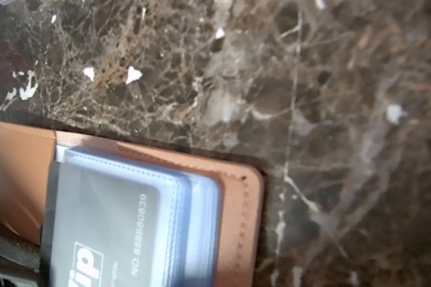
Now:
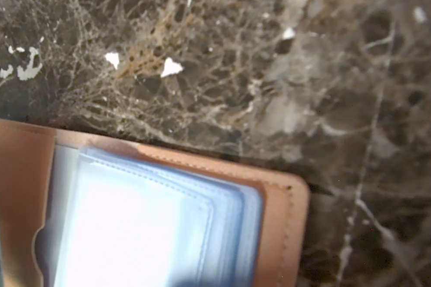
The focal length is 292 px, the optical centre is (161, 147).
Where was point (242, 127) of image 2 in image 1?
[190, 120]
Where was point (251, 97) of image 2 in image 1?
[195, 93]
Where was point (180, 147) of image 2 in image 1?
[145, 144]
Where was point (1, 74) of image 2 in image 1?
[8, 96]
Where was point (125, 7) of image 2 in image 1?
[96, 26]
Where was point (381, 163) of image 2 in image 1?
[301, 141]
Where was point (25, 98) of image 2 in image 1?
[26, 115]
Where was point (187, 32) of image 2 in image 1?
[143, 42]
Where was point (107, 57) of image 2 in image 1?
[85, 71]
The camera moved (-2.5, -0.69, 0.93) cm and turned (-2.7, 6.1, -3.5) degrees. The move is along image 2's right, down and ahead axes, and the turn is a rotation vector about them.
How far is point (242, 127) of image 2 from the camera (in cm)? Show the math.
In image 1: (190, 120)
Lens distortion: small
Without the rotation = (190, 120) rotated by (2.7, -6.1, 3.5) degrees = (161, 107)
Shift in x = 161 - 242 = -81 px
Pixels from centre = 161 - 161 = 0 px
Depth = (focal length · move right - pixels from centre · move ahead) / shift = (292 · (-2.5) - 0 · 0.93) / (-81) = (-730 - 0) / (-81) = -730 / (-81) = 9.0 cm
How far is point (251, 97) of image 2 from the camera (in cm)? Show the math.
In image 1: (195, 93)
Lens distortion: small
Without the rotation = (195, 93) rotated by (2.7, -6.1, 3.5) degrees = (168, 80)
Shift in x = 168 - 251 = -83 px
Pixels from centre = 168 - 161 = 7 px
Depth = (focal length · move right - pixels from centre · move ahead) / shift = (292 · (-2.5) - 7 · 0.93) / (-83) = (-730 - 6.51) / (-83) = -736.51 / (-83) = 8.9 cm
